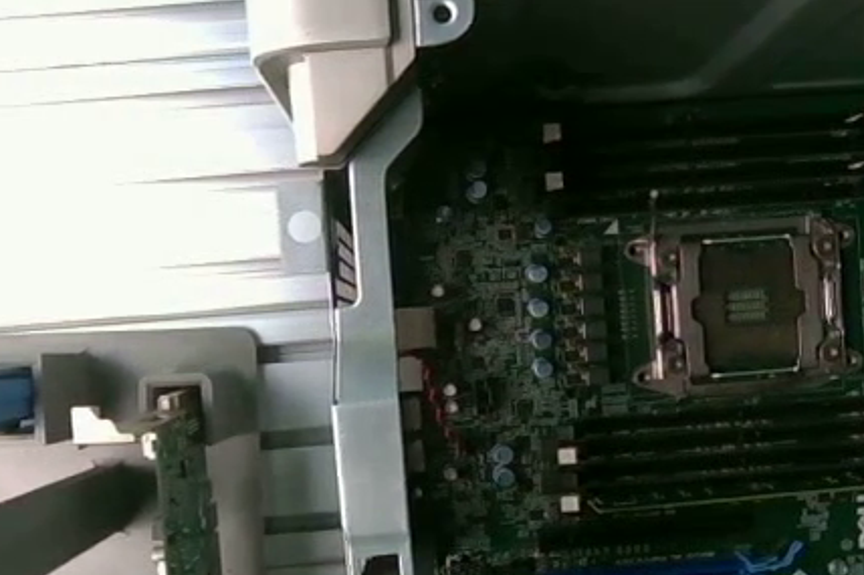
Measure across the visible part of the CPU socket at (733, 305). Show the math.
Real size ≈ 8.4 cm
Edges: (650, 311), (840, 299)
Size in the image = √((840 - 650)² + (311 - 299)²) = 190 px
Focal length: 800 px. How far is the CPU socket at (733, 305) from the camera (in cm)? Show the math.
Depth = focal length × real size / size in the image = 800 × 8.4 / 190 = 35.4 cm
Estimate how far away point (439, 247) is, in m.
0.346
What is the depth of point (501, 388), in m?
0.348
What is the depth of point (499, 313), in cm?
34.7
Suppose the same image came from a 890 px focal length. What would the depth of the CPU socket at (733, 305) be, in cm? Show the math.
Depth = focal length × real size / size in the image = 890 × 8.4 / 190 = 39.3 cm
